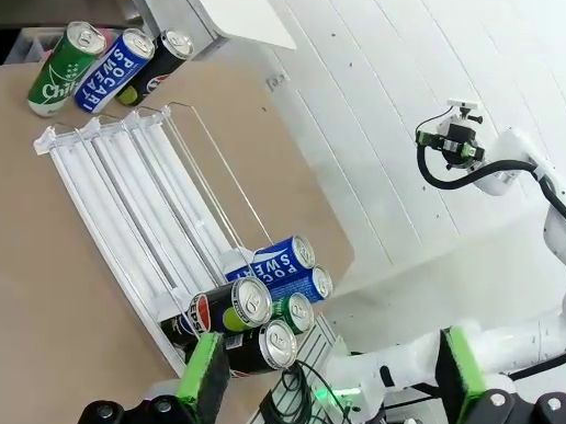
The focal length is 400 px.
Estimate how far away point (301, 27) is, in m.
1.828
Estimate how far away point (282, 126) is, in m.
1.004
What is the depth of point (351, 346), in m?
2.128
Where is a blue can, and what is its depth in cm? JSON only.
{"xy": [132, 52], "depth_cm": 44.3}
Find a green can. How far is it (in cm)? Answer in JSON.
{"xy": [294, 309], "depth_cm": 47.3}
